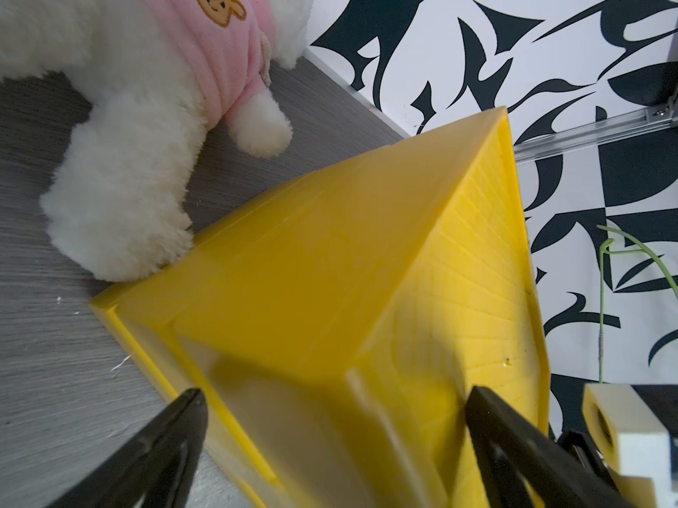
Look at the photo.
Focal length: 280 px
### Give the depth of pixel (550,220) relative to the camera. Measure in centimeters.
approximately 66.8 centimetres

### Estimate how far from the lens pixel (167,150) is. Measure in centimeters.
approximately 16.4 centimetres

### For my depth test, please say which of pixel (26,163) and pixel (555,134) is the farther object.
pixel (555,134)

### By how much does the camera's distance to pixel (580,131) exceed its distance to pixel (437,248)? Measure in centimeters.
approximately 53.7 centimetres

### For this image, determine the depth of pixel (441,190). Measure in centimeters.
approximately 10.4 centimetres

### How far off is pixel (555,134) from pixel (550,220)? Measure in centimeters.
approximately 18.2 centimetres

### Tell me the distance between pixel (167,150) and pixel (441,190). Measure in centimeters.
approximately 15.6 centimetres

